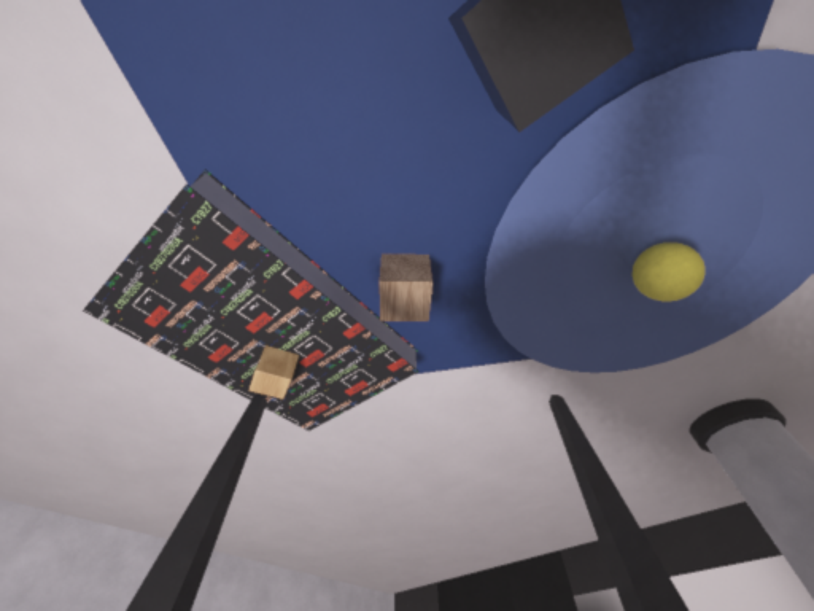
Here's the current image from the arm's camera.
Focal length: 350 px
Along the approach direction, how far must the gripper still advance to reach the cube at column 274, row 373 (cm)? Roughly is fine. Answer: About 10 centimeters, forward only.
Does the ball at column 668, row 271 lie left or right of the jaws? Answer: Looks like right.
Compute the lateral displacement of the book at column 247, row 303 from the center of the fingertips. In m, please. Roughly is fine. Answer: Around 0.12 meters to the left.
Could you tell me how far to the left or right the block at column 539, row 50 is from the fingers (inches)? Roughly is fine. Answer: Close to 2 inches to the right.
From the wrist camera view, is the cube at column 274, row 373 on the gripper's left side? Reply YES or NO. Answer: YES.
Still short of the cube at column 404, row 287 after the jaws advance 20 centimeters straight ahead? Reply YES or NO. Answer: NO.
